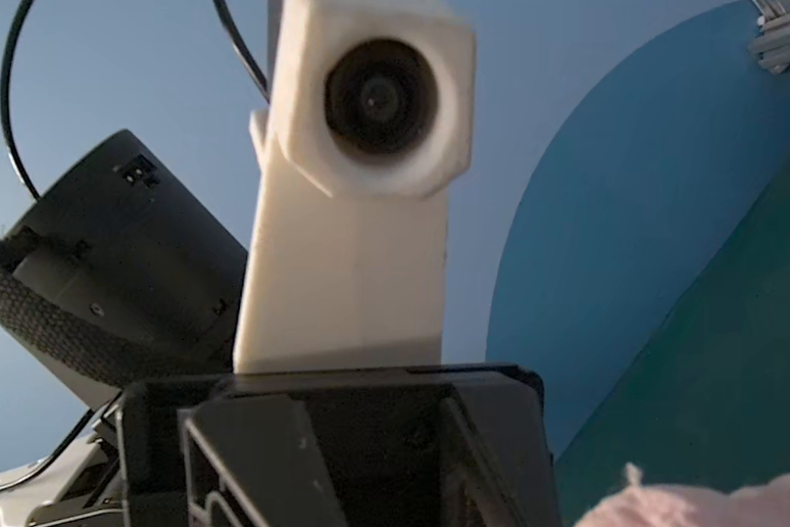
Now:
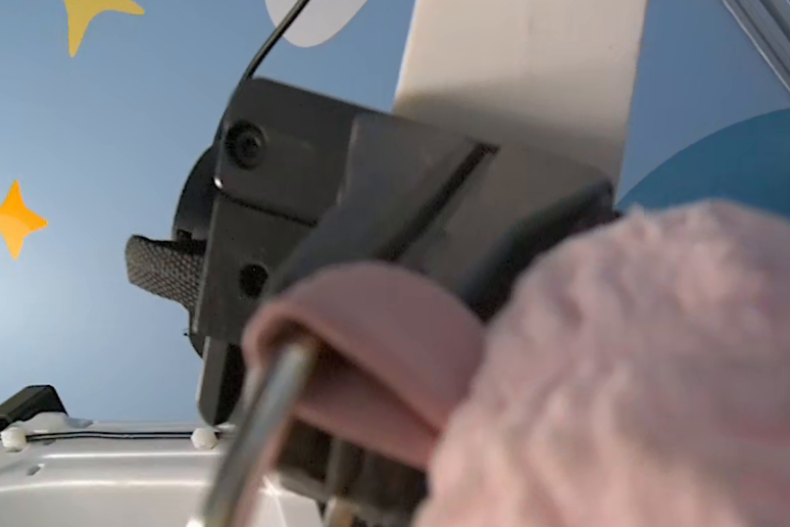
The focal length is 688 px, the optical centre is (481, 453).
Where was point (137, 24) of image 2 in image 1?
out of view
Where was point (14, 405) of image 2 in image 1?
moved
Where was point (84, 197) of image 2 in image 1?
out of view
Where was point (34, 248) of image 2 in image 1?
out of view
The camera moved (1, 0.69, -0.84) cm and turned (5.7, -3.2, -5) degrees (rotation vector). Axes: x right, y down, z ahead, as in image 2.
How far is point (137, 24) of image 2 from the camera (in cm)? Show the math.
Same point in image 1: out of view, so can't triangulate
Estimated depth ≈ 66.0 cm
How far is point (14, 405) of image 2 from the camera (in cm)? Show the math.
Same point in image 1: it moved, so can't triangulate
Estimated depth ≈ 30.6 cm
